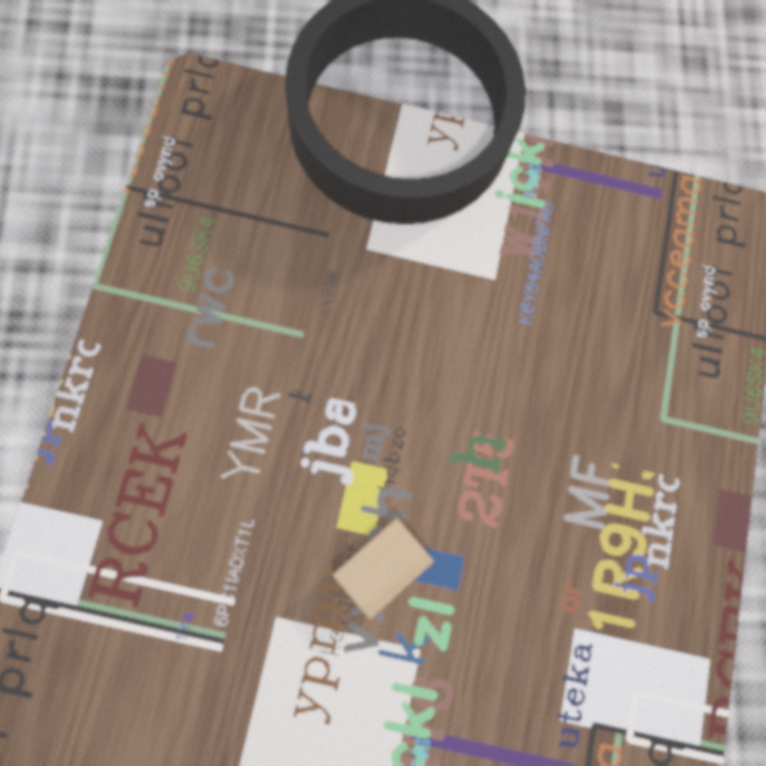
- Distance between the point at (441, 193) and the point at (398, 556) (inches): 5.1
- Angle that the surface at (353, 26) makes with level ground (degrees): 90
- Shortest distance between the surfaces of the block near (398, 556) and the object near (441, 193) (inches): 4.5
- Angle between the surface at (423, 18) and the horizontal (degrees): 90
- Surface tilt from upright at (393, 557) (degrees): 90
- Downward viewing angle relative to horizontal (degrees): 77
